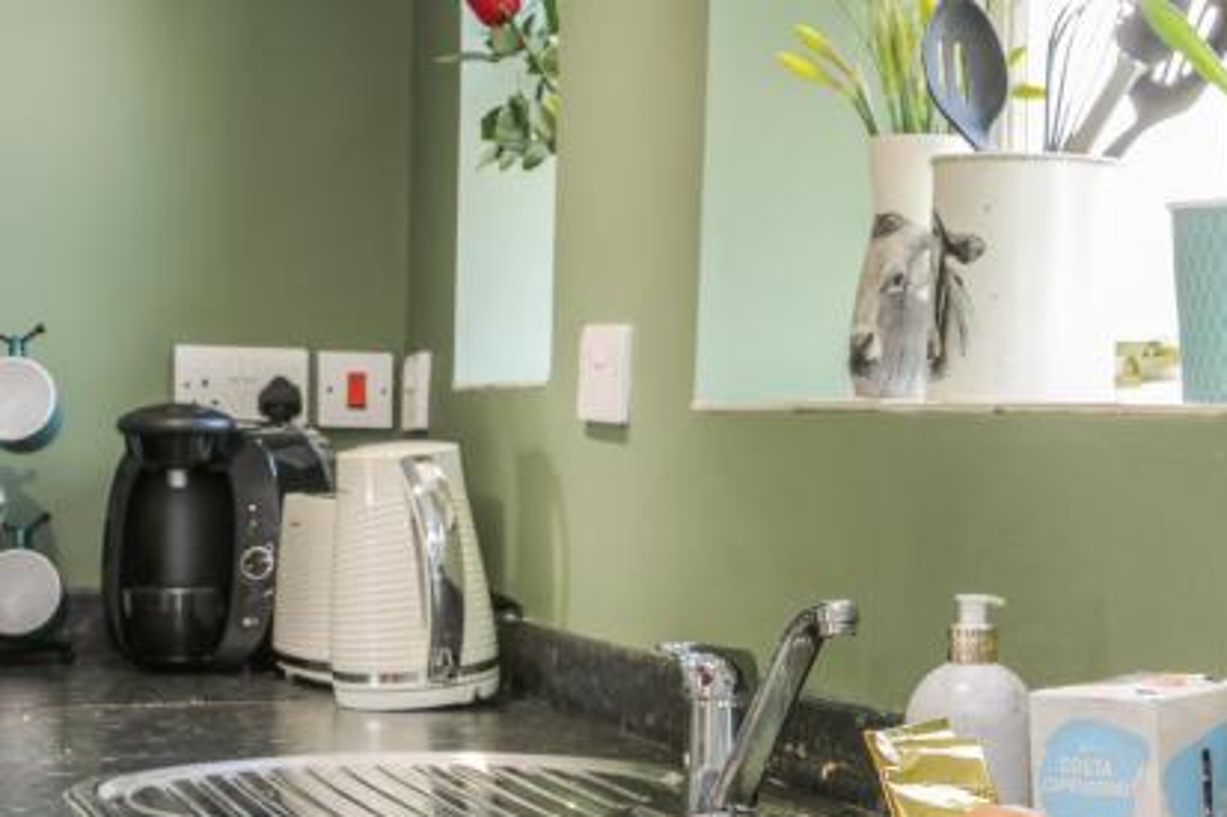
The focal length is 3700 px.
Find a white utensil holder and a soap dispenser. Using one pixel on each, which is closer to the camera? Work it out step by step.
White utensil holder: pixel (1026, 277), depth ≈ 253.7 cm
Soap dispenser: pixel (981, 699), depth ≈ 224.7 cm
Compare the depths: 224.7 < 253.7
Closer: soap dispenser
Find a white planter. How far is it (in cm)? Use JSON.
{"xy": [898, 271], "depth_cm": 268.7}
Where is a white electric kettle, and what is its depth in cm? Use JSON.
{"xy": [408, 583], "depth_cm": 319.4}
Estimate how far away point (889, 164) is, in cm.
271.1
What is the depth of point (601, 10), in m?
3.223
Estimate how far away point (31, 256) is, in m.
3.712
